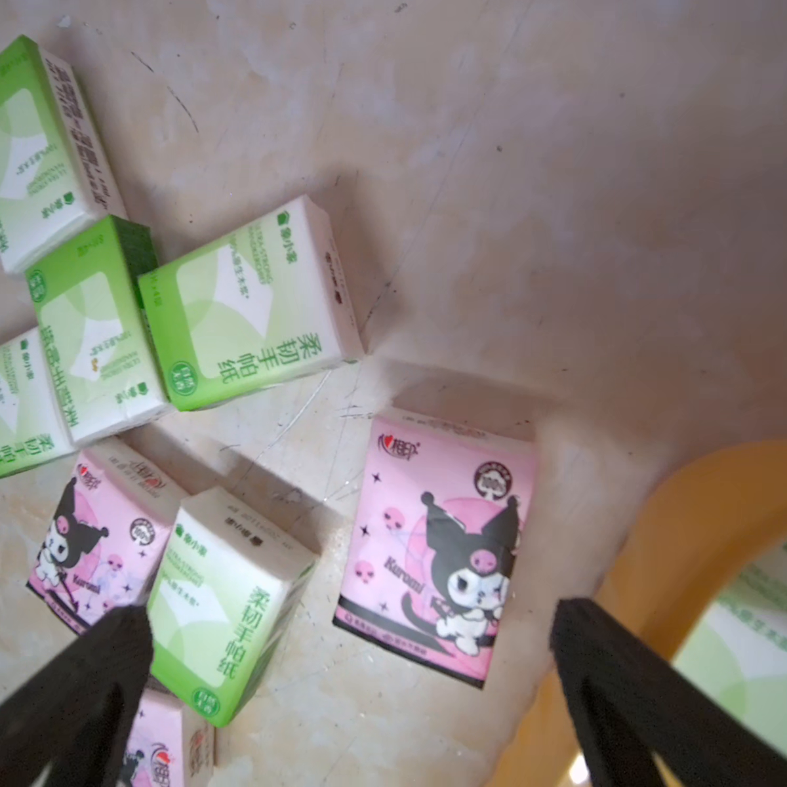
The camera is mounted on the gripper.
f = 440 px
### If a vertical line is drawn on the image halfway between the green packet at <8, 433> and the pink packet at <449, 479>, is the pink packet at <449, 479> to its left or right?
right

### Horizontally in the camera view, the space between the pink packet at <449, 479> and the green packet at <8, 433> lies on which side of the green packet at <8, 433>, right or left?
right

